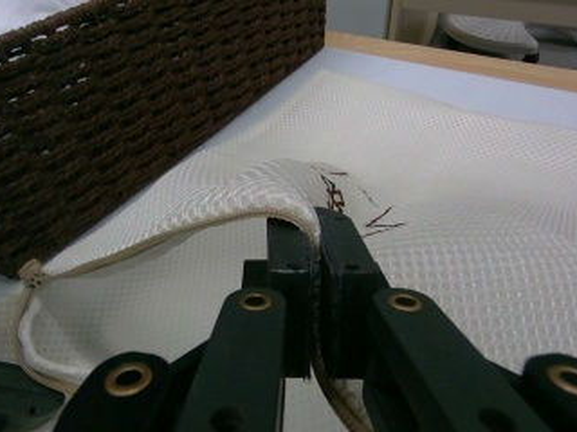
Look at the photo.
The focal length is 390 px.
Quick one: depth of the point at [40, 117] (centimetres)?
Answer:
about 20.0 cm
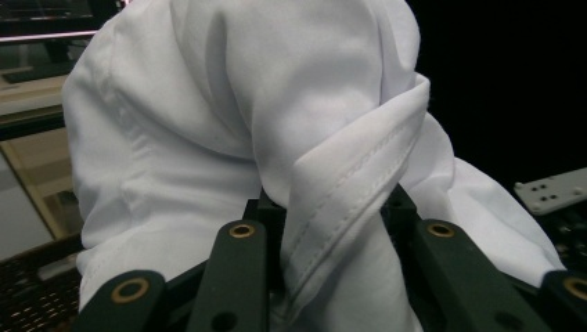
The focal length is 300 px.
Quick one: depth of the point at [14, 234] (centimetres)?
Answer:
about 112.6 cm
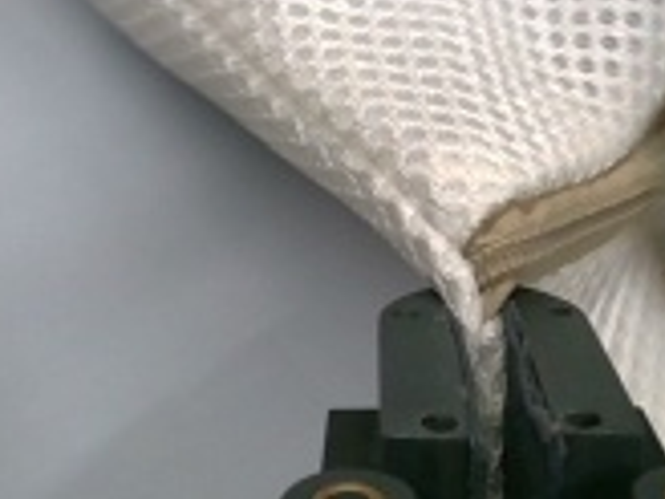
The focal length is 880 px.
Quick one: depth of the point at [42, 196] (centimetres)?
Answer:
about 17.8 cm
